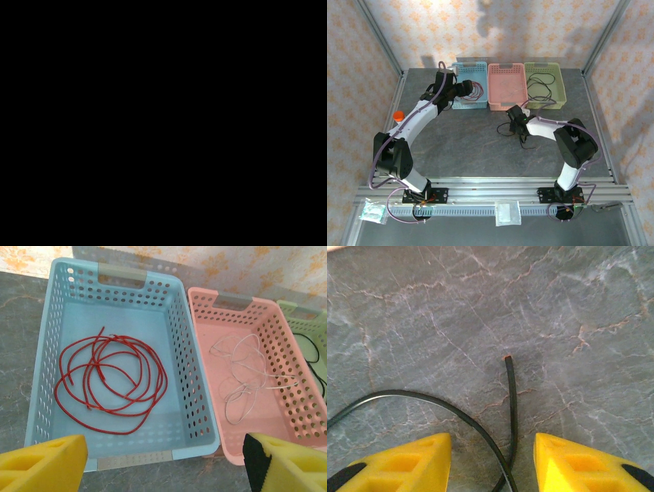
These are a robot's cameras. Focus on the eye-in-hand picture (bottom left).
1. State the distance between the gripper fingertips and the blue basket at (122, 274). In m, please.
0.312
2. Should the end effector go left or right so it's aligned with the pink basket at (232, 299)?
right
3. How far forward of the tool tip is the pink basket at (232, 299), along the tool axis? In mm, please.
345
